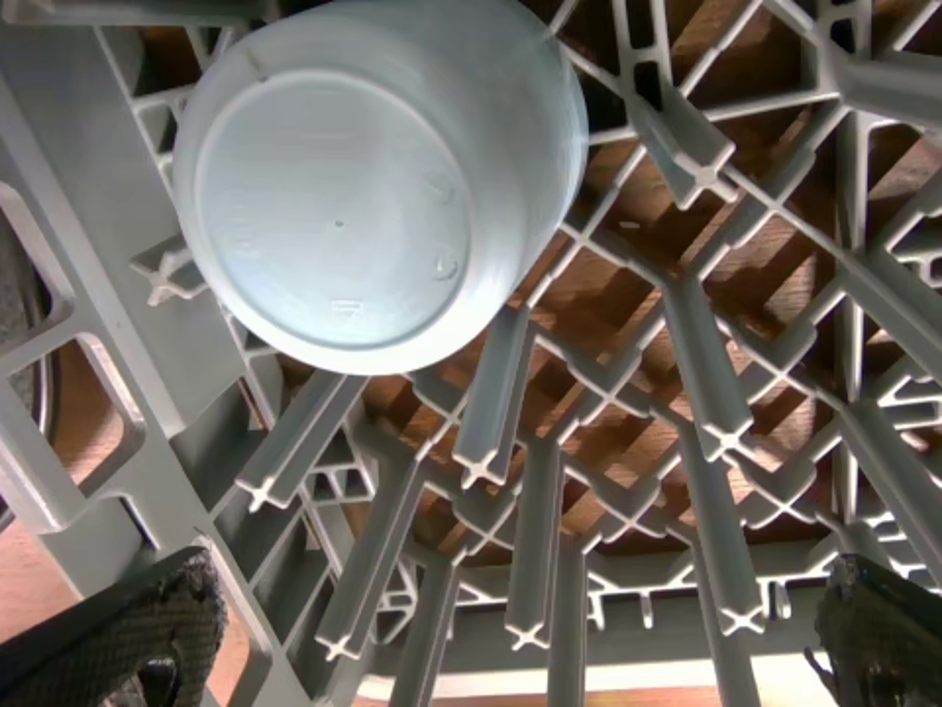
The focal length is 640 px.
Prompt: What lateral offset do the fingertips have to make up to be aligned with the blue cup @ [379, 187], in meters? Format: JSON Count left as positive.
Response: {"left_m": 0.021}

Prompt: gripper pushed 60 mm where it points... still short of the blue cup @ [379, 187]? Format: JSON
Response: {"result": false}

